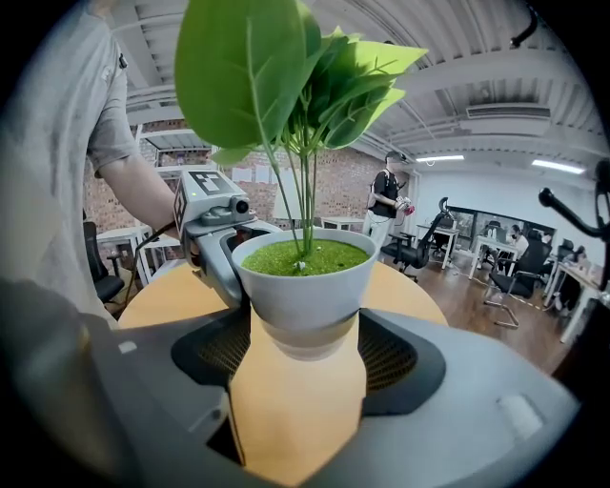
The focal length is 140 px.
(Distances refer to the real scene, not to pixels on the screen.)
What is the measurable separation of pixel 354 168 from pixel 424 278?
2.706m

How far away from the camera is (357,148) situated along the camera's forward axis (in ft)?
9.646

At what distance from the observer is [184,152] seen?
5.244 ft

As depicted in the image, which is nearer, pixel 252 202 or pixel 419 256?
pixel 419 256

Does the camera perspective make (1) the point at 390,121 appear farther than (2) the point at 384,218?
Yes

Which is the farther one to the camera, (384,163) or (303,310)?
(384,163)

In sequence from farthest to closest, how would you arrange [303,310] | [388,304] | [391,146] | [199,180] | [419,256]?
[391,146]
[419,256]
[388,304]
[199,180]
[303,310]

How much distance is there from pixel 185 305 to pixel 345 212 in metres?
3.302

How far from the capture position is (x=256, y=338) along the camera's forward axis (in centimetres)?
24.9

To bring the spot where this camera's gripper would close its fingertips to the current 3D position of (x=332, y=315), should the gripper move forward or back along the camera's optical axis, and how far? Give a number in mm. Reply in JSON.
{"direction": "back", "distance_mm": 34}

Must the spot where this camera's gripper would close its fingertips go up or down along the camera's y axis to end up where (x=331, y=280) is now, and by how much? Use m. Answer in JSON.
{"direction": "up", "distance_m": 0.033}

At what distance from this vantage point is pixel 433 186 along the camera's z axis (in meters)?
3.476

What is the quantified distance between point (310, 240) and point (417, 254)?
1855 mm

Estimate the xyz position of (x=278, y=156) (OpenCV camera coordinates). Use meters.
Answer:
(-0.420, -1.430, 2.292)

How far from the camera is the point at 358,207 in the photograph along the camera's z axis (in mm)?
3375

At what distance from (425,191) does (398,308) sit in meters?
5.312

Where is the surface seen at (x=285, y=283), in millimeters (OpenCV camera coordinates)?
(-8, 21, 66)

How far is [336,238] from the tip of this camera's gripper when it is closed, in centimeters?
6.6

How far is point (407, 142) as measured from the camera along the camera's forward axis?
2664 millimetres

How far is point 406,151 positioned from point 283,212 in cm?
497.7

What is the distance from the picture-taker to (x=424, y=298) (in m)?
0.362

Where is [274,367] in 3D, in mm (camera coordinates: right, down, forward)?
(-47, 217, 193)

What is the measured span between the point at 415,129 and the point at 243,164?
12.217 feet

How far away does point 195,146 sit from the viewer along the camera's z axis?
5.248ft

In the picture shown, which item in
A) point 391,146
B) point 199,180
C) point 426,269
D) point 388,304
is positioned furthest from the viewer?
point 391,146

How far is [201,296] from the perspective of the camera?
0.361 meters

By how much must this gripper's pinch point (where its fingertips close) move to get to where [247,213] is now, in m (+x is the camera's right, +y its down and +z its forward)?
(-0.074, -0.089, 0.094)
